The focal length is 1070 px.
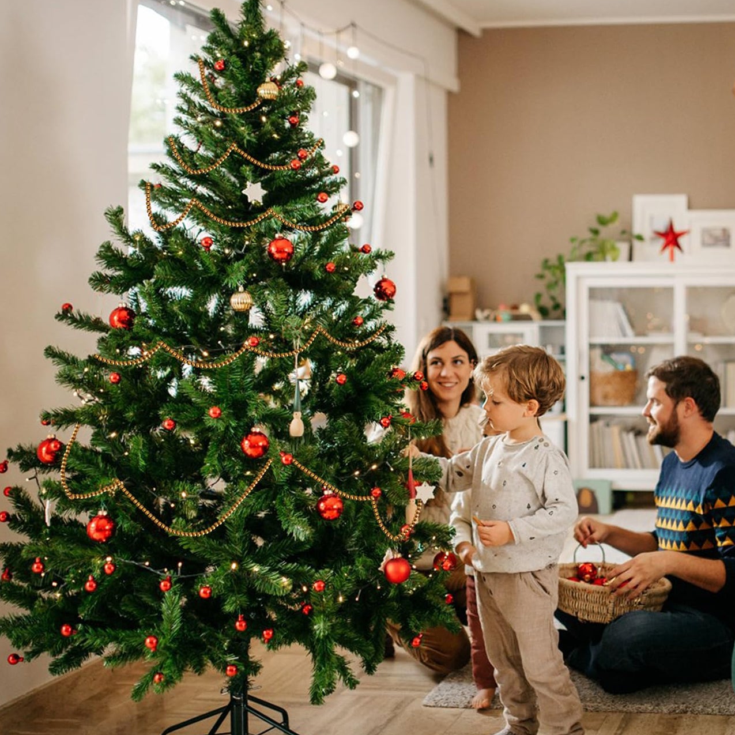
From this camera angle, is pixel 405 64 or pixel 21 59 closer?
pixel 21 59

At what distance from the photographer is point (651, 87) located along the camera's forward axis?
616 centimetres

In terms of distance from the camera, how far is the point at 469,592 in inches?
118

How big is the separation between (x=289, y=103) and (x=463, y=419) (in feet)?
4.09

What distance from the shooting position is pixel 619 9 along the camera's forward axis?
5943mm

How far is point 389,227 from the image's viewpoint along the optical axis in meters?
5.73

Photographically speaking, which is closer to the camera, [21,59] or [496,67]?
[21,59]

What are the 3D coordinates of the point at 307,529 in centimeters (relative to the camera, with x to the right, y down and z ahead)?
(-12, 33, 219)

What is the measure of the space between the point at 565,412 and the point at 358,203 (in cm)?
367

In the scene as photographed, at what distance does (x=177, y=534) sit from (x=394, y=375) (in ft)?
1.98

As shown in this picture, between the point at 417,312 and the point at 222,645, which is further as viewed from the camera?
the point at 417,312

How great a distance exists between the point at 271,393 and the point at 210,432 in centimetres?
18

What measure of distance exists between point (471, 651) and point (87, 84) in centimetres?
199

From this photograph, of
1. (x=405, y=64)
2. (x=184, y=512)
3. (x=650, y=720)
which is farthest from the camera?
(x=405, y=64)

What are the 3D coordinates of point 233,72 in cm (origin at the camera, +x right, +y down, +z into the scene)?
(-30, -66, 241)

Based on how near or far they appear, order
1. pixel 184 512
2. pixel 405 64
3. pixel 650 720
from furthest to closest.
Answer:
pixel 405 64
pixel 650 720
pixel 184 512

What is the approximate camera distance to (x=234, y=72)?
2.41m

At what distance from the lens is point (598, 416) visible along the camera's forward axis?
19.4 feet

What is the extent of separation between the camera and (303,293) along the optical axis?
243 centimetres

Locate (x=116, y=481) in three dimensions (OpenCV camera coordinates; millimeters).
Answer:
(-520, 235, 2212)

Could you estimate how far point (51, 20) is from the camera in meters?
2.95

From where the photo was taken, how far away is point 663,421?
308cm

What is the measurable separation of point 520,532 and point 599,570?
2.76 ft
